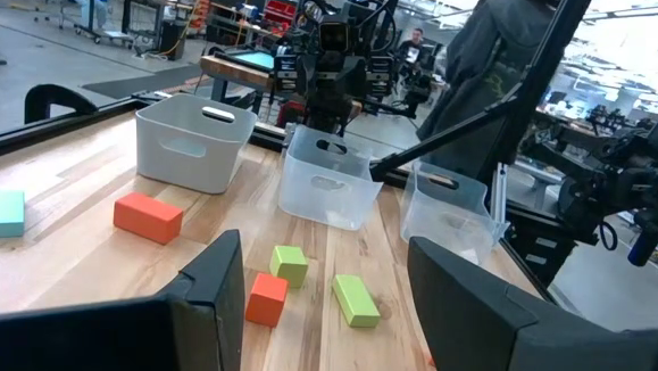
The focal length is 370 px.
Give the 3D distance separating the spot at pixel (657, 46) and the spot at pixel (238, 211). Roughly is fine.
407 centimeters
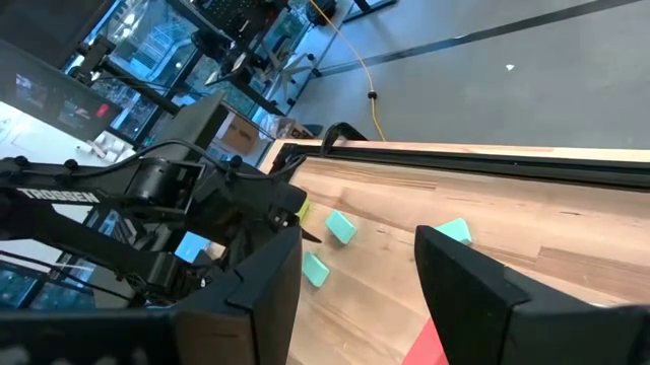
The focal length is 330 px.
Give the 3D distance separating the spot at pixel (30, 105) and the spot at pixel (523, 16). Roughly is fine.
226 centimeters
